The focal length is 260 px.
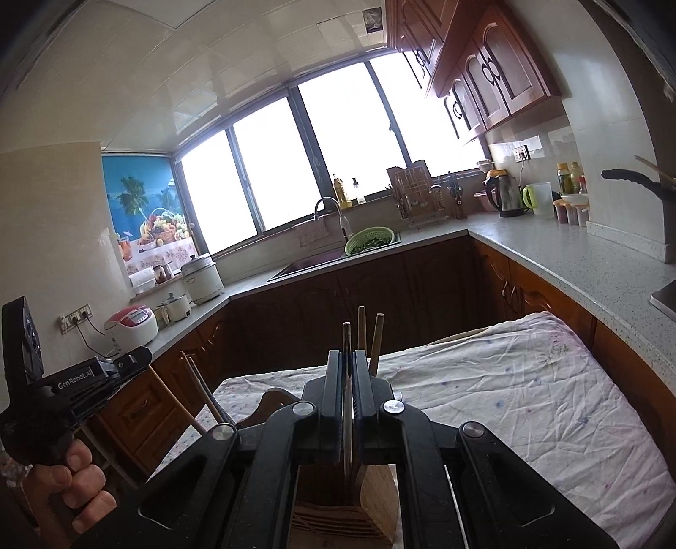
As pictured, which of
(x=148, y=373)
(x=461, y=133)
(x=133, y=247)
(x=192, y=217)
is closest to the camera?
(x=148, y=373)

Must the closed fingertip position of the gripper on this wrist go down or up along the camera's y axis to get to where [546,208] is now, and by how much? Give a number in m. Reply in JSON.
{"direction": "up", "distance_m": 0.400}

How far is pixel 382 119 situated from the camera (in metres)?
1.69

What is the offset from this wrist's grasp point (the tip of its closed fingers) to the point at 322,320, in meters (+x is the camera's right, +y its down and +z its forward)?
(-0.118, 0.139, 1.335)

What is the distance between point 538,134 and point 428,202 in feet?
2.71

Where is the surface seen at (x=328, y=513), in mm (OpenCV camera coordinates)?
(-11, 168, 141)

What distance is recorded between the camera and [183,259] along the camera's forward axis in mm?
2023

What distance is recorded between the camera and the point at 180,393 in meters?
0.99

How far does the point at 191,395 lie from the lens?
3.427ft

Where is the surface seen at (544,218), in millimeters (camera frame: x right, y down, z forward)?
(899, -321, 874)

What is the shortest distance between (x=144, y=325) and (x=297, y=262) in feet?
3.79

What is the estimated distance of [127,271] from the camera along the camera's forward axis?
4.320 feet

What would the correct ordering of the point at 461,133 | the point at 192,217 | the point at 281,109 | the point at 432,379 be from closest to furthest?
the point at 432,379 < the point at 461,133 < the point at 281,109 < the point at 192,217

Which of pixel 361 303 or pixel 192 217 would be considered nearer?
pixel 361 303

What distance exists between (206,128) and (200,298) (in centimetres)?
163.3

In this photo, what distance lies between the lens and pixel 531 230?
78.0 centimetres

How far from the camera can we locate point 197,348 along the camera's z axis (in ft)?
3.87

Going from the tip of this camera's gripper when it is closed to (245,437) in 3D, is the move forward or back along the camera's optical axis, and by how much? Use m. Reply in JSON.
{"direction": "back", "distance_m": 0.063}

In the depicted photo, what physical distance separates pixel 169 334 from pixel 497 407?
1386mm

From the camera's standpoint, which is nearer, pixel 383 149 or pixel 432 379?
pixel 432 379

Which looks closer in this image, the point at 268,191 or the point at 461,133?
the point at 461,133

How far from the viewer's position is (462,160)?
165.0 centimetres

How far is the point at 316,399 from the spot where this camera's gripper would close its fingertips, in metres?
0.04

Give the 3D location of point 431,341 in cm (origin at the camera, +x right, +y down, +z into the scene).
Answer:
(49.4, 28.7, 138.2)

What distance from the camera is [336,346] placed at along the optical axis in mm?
1511

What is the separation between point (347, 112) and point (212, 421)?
2.12m

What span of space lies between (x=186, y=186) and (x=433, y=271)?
2.37 metres
